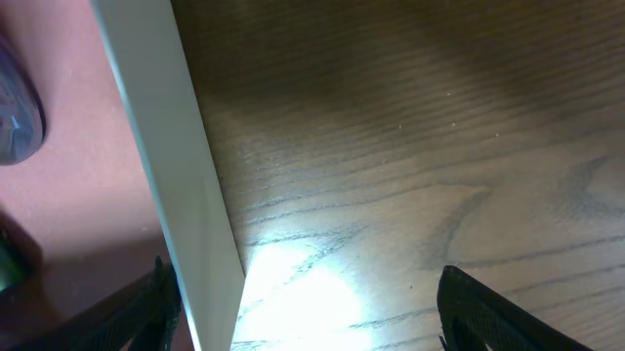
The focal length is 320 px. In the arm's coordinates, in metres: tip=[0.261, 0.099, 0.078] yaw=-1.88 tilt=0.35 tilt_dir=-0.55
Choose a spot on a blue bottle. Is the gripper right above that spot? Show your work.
Blue bottle: pixel (22, 126)
Where the gripper would land: (296, 219)
Gap right in the picture ≈ -0.136 m
Gap up in the picture ≈ 0.052 m
Picture right, in the arm's axes = (cos(yaw), sin(yaw)) = (cos(-1.88), sin(-1.88)) = (-0.304, -0.953)
Picture up, in the arm's axes = (-sin(yaw), cos(yaw)) = (0.953, -0.304)
Move = gap right × picture right + gap up × picture up = -0.136 × (-0.304, -0.953) + 0.052 × (0.953, -0.304) = (0.091, 0.114) m
Goal = tip + move = (0.261, 0.099) + (0.091, 0.114) = (0.352, 0.213) m
Length of the move = √(0.091² + 0.114²) = 0.146 m
Lined up (within 0.02 m)? 0.146 ≥ 0.02, so no
